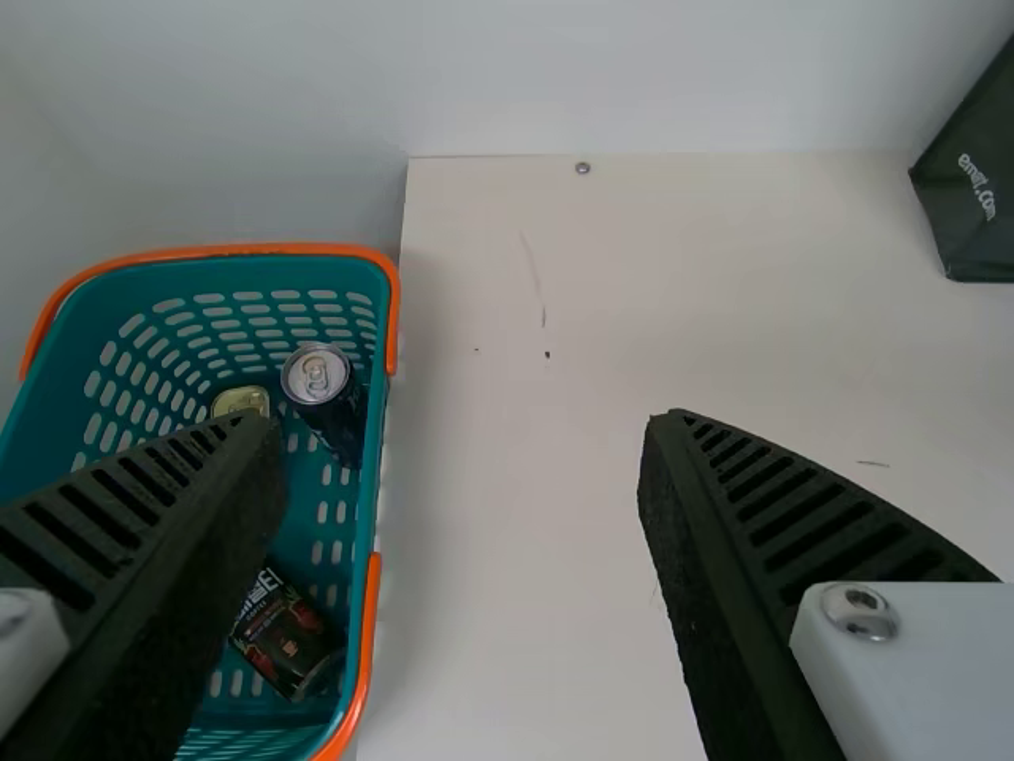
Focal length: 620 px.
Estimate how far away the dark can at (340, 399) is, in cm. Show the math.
Real size ≈ 5.2 cm
Edge pixels: (307, 423), (360, 385)
Apparent size = √((360 − 307)² + (423 − 385)²) = 65 px
Distance from the camera = focal length × real size ÷ apparent size = 620 × 5.2 ÷ 65 = 49.6 cm
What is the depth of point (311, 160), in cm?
61.5
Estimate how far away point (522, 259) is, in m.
0.550
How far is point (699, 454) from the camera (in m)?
0.103
